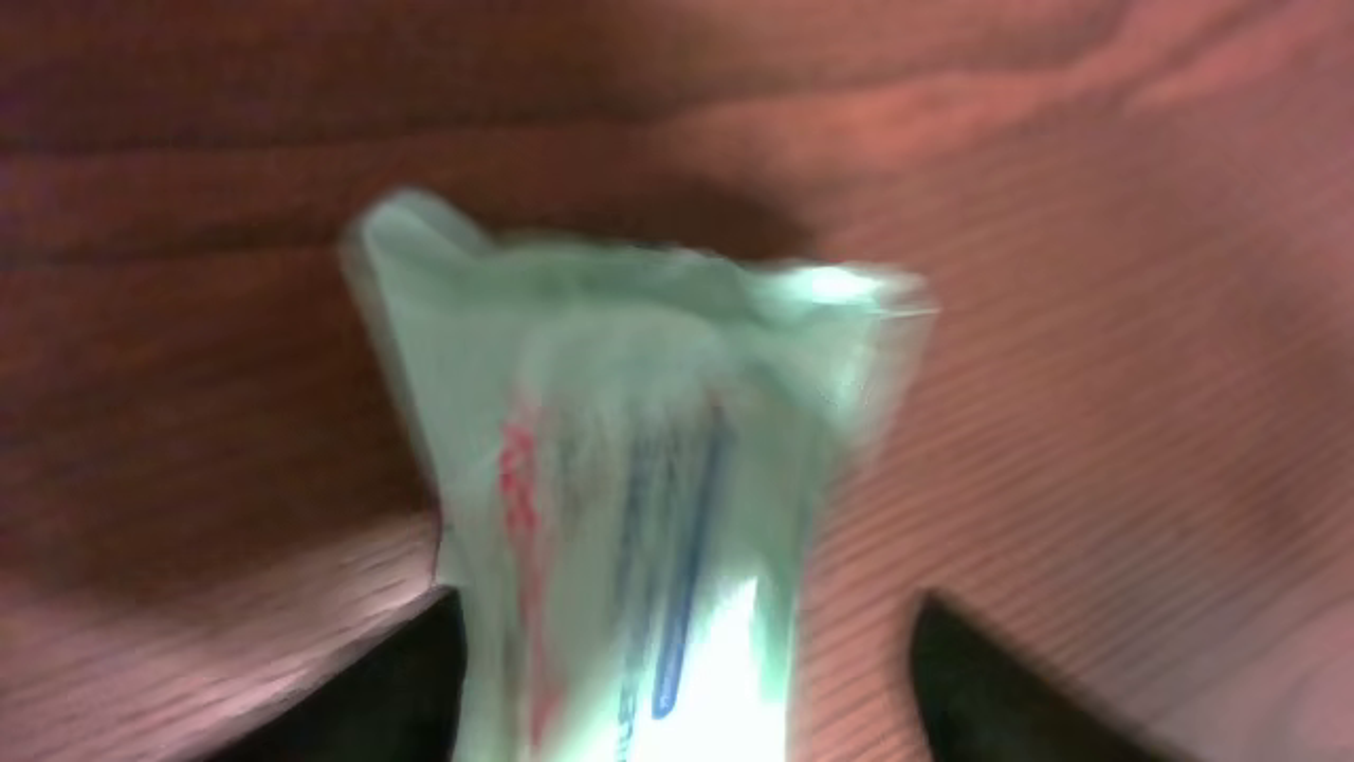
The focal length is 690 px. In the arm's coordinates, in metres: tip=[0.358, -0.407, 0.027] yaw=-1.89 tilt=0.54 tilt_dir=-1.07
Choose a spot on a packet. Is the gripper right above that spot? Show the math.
Packet: at (633, 424)
Where the gripper would land: (621, 567)
Gap right in the image ≈ 0.002 m
Gap up in the image ≈ 0.025 m
Image right, in the arm's axes = (cos(yaw), sin(yaw)) = (cos(-1.89), sin(-1.89)) = (-0.314, -0.949)
Image up, in the arm's axes = (-sin(yaw), cos(yaw)) = (0.949, -0.314)
Move = gap right * image right + gap up * image up = 0.002 * (-0.314, -0.949) + 0.025 * (0.949, -0.314) = (0.023, -0.010) m
Target = tip + move = (0.358, -0.407) + (0.023, -0.010) = (0.381, -0.417) m
Length of the move = sqrt(0.023^2 + (-0.010)^2) = 0.025 m
Lined up (within 0.02 m)? 0.025 >= 0.02, so no
